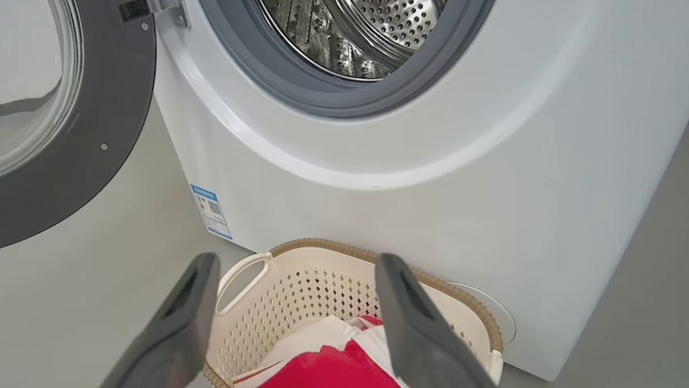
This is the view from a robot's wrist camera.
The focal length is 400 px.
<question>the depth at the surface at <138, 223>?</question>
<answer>about 0.828 m</answer>
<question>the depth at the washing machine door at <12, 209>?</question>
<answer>about 0.399 m</answer>
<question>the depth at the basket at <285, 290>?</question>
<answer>about 0.545 m</answer>
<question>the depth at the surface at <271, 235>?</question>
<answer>about 0.625 m</answer>
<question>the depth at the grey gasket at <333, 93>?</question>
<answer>about 0.443 m</answer>
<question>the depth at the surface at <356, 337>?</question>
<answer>about 0.430 m</answer>
